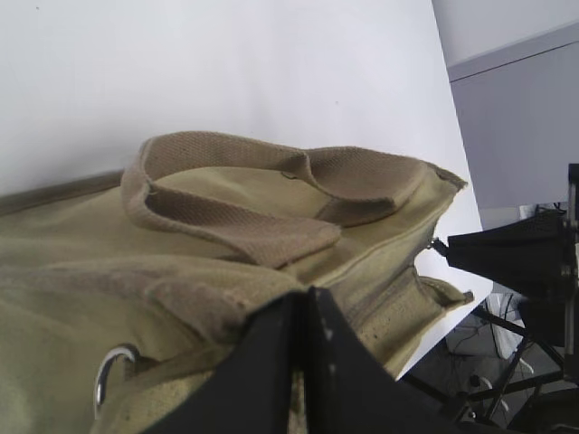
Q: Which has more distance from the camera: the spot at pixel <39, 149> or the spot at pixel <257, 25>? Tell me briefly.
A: I think the spot at pixel <257, 25>.
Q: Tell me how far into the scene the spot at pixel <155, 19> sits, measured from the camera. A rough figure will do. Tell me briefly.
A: Somewhere near 35 cm.
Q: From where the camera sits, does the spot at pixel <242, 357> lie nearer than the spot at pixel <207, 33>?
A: Yep.
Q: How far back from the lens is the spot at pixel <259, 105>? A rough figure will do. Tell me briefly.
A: It's roughly 42 cm from the lens.
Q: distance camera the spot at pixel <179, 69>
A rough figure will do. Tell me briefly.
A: About 36 cm from the camera.
